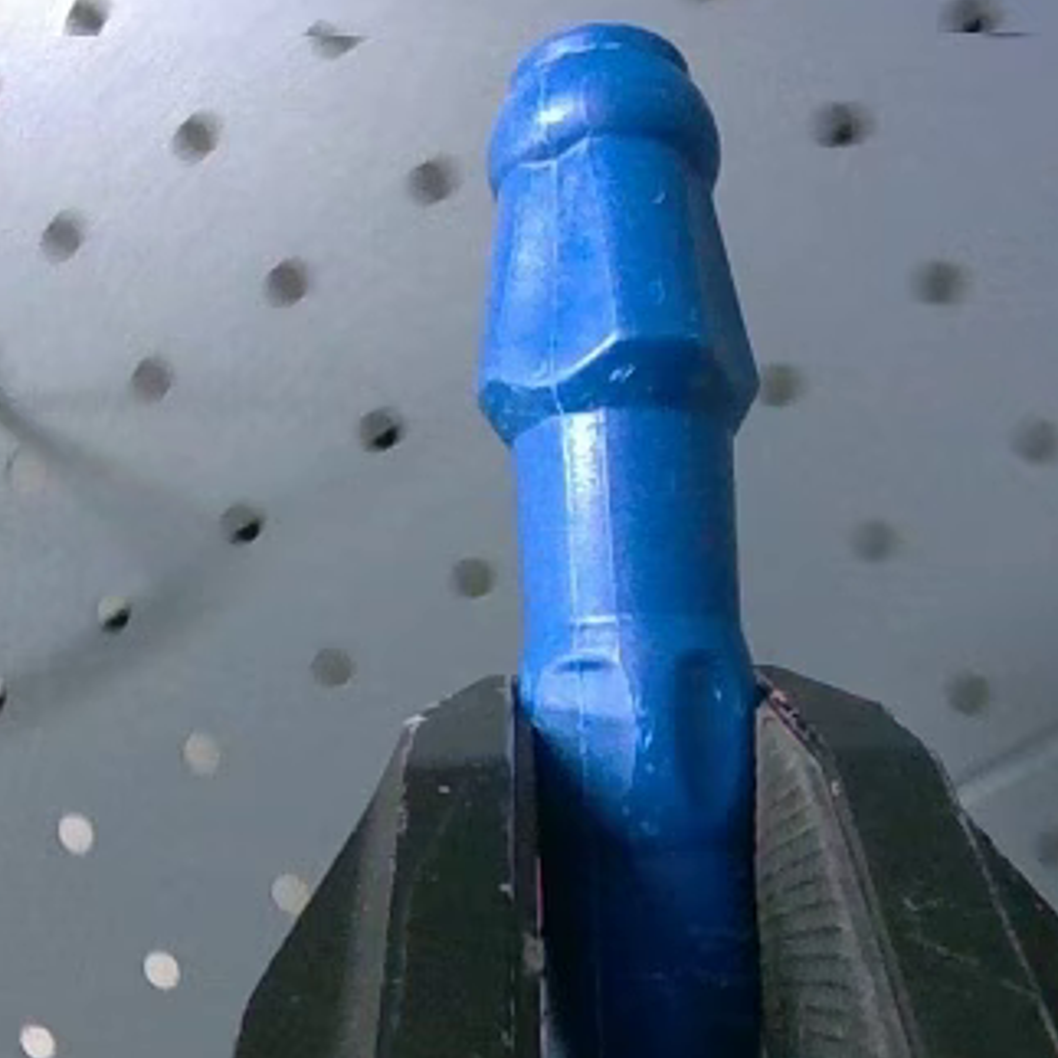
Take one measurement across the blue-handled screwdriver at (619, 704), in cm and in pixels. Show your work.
Actual size: about 1.7 cm
Edges: (521, 707), (754, 700)
Apparent size = sqrt((754 - 521)^2 + (707 - 700)^2) = 233 px
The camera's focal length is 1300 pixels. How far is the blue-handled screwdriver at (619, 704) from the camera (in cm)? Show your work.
Distance from the camera = focal length * actual size / apparent size = 1300 * 1.7 / 233 = 9.5 cm
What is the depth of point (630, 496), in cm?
9.6
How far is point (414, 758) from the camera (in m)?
0.086
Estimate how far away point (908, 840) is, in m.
0.075
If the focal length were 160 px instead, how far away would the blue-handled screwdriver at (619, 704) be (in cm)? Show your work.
Distance from the camera = focal length * actual size / apparent size = 160 * 1.7 / 233 = 1.2 cm
